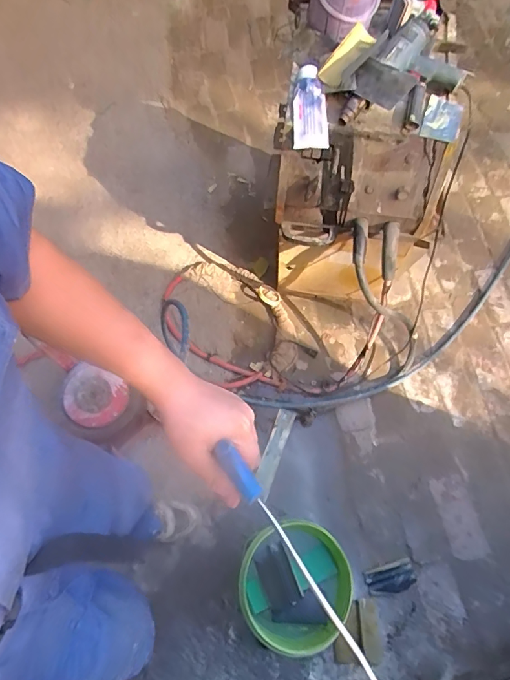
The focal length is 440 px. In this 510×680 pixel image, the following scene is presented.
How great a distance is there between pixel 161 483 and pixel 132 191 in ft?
3.68

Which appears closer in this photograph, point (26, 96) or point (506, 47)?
point (26, 96)

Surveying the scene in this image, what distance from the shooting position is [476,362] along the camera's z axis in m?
1.50

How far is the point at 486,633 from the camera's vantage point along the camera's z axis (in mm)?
1187

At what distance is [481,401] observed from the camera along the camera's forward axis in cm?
145.0

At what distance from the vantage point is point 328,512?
1.34 meters

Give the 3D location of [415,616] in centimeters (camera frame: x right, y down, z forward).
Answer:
(42.5, 73.0, 121.7)

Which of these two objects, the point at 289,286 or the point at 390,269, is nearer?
the point at 390,269

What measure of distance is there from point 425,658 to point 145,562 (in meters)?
0.77

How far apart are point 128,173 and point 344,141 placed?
44.25 inches

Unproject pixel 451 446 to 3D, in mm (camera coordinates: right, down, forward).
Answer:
(607, 329, 1391)

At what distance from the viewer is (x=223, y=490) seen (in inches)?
16.89

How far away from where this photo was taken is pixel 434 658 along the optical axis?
46.25 inches

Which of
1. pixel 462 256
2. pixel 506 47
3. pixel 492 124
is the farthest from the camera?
pixel 506 47

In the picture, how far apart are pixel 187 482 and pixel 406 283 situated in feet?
3.39

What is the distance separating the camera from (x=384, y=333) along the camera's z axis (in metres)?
1.56

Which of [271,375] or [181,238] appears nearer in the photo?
[271,375]

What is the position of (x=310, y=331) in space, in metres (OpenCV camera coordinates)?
(0.197, -0.033, 1.566)

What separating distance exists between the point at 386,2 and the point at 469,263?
955mm

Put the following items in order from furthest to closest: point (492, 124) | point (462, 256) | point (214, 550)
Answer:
1. point (492, 124)
2. point (462, 256)
3. point (214, 550)

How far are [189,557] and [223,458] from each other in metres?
1.00

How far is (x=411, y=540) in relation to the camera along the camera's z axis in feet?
4.21

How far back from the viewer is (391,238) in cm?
113.1
